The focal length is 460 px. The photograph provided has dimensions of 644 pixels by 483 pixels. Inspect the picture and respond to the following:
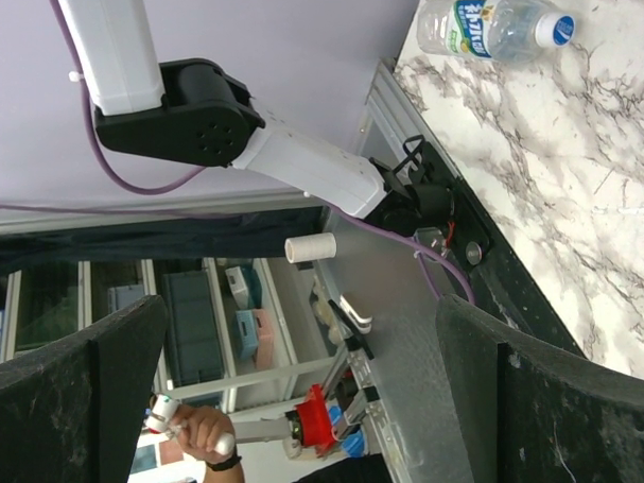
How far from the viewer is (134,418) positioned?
0.121 m

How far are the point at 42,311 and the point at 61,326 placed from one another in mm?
126

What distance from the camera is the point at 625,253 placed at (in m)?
0.419

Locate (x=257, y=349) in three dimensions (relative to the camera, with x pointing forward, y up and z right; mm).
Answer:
(2411, -568, -341)

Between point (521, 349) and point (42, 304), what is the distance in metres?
2.638

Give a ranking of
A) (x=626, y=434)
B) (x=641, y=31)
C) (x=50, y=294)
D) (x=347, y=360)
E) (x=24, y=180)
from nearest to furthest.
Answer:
(x=626, y=434)
(x=641, y=31)
(x=24, y=180)
(x=347, y=360)
(x=50, y=294)

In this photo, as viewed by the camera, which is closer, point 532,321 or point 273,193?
point 532,321

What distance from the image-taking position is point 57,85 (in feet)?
2.140

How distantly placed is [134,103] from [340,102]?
20.40 inches

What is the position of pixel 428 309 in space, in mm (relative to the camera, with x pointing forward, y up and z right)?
(736, -109, 169)

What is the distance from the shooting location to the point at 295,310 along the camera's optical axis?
100.59 inches

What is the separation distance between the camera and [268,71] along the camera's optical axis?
0.739m

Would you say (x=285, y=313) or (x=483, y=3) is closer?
(x=483, y=3)

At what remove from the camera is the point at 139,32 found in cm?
33.7

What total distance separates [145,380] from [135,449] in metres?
0.018

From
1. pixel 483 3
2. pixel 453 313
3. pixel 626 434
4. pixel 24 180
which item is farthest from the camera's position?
pixel 24 180

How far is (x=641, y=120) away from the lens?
393 mm

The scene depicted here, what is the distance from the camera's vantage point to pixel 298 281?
2656 millimetres

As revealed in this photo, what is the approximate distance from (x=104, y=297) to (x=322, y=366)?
1.156 metres

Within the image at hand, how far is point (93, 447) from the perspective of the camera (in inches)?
3.86

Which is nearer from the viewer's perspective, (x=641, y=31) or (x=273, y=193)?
(x=641, y=31)

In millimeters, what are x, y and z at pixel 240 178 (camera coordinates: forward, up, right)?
(898, 122, -160)

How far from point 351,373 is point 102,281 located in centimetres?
177.8
